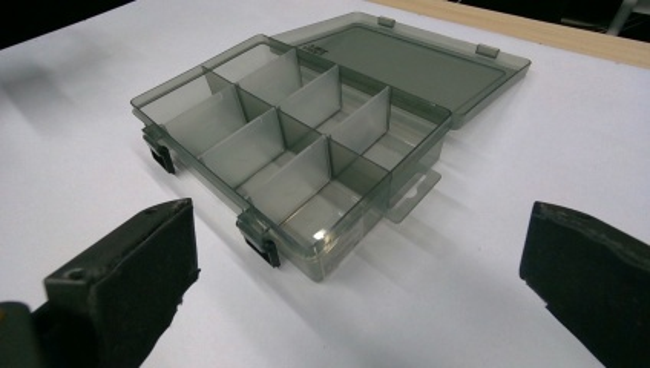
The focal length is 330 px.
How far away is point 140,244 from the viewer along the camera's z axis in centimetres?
6.5

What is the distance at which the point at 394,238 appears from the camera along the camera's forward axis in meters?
0.201

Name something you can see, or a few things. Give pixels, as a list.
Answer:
- box (307, 144)

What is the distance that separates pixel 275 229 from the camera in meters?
0.170

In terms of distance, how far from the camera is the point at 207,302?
0.186 meters

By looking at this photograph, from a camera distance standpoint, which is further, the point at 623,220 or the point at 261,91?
the point at 261,91

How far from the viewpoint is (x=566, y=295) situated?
75 mm

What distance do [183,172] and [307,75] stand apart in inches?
5.26

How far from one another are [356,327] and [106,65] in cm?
41.0

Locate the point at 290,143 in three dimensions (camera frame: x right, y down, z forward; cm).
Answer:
(-2.5, -3.0, 24.6)

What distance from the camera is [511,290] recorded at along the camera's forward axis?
0.173m

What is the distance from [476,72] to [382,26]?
128mm

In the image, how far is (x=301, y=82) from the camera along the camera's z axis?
0.301m

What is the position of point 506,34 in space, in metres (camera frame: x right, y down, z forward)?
(0.192, -0.158, 0.349)

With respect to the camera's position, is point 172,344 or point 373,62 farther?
point 373,62

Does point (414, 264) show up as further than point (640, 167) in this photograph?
No

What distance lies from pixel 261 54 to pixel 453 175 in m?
0.201

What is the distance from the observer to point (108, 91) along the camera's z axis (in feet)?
1.142
